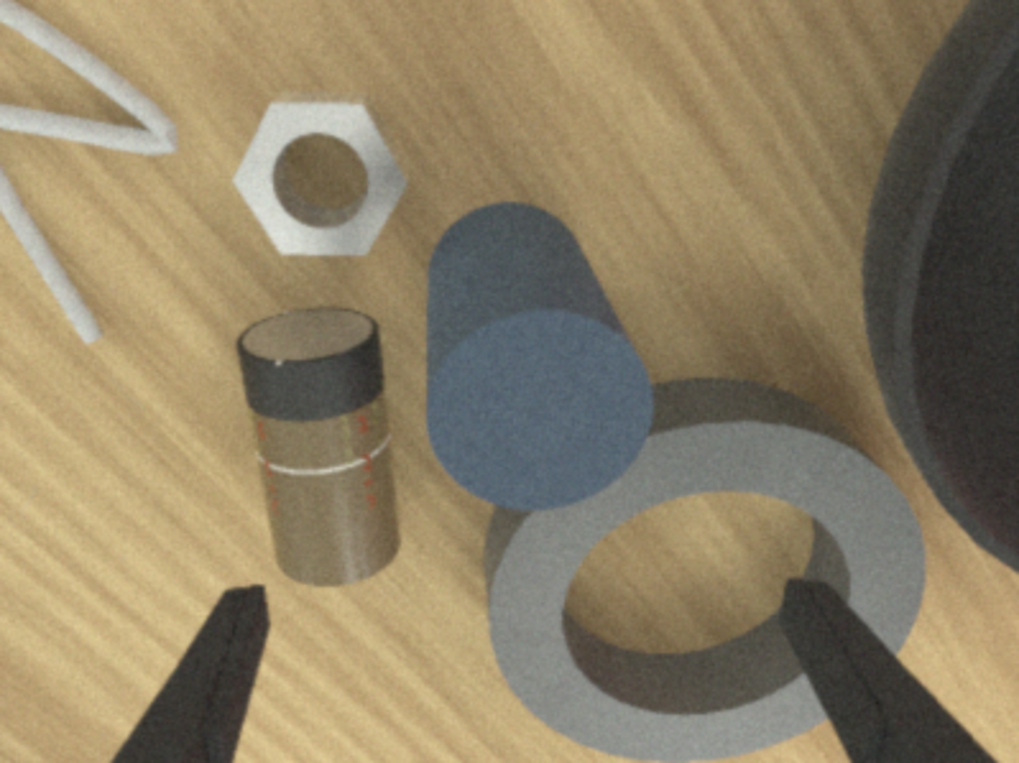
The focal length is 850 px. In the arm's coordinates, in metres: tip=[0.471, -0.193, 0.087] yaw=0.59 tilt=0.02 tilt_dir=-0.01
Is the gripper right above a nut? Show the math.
Nut: at (297, 213)
Where the gripper would land: (508, 497)
Error right in the image ≈ -0.043 m
Error up in the image ≈ 0.038 m
Image right, in the arm's axes = (cos(yaw), sin(yaw)) = (cos(0.59), sin(0.59)) = (0.831, 0.556)
Image up, in the arm's axes = (-sin(yaw), cos(yaw)) = (-0.556, 0.831)
Move = error right × image right + error up × image up = -0.043 × (0.831, 0.556) + 0.038 × (-0.556, 0.831) = (-0.057, 0.008) m
New position = tip + move = (0.471, -0.193) + (-0.057, 0.008) = (0.414, -0.185) m
Distance to move = √((-0.057)² + 0.008²) = 0.058 m
Lined up (within 0.02 m)? 0.058 ≥ 0.02, so no
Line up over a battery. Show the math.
Battery: at (323, 442)
Where the gripper would land: (508, 497)
Error right in the image ≈ -0.039 m
Error up in the image ≈ -0.009 m, ignoring height (the point only appears above the landing spot because of the viewpoint)
Image right, in the arm's axes = (cos(yaw), sin(yaw)) = (cos(0.59), sin(0.59)) = (0.831, 0.556)
Image up, in the arm's axes = (-sin(yaw), cos(yaw)) = (-0.556, 0.831)
Move = error right × image right + error up × image up = -0.039 × (0.831, 0.556) + (-0.009) × (-0.556, 0.831) = (-0.027, -0.029) m
New position = tip + move = (0.471, -0.193) + (-0.027, -0.029) = (0.444, -0.222) m
Distance to move = √((-0.027)² + (-0.029)²) = 0.040 m
Lined up before the move (within 0.02 m)? 0.040 ≥ 0.02, so no
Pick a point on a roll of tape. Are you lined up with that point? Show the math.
Roll of tape: at (744, 669)
Where the gripper would land: (508, 497)
Error right in the image ≈ 0.076 m
Error up in the image ≈ -0.101 m
Image right, in the arm's axes = (cos(yaw), sin(yaw)) = (cos(0.59), sin(0.59)) = (0.831, 0.556)
Image up, in the arm's axes = (-sin(yaw), cos(yaw)) = (-0.556, 0.831)
Move = error right × image right + error up × image up = 0.076 × (0.831, 0.556) + (-0.101) × (-0.556, 0.831) = (0.119, -0.042) m
New position = tip + move = (0.471, -0.193) + (0.119, -0.042) = (0.590, -0.235) m
Distance to move = √(0.119² + (-0.042)²) = 0.126 m
Lined up (within 0.02 m)? 0.126 ≥ 0.02, so no
